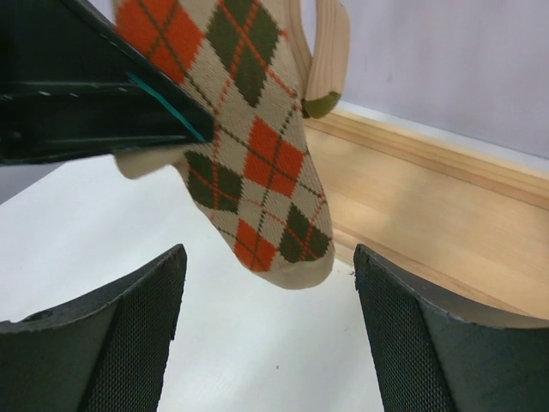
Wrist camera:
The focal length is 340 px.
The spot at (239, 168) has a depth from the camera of 6.8 in.
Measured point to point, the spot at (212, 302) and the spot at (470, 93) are 20.9 in apart.
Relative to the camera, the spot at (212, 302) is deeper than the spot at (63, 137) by 11.3 in.
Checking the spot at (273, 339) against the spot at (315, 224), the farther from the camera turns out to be the spot at (273, 339).
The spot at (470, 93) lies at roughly 21.9 in from the camera.
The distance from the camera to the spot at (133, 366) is 3.6 in.
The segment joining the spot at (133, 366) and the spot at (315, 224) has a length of 5.1 in.
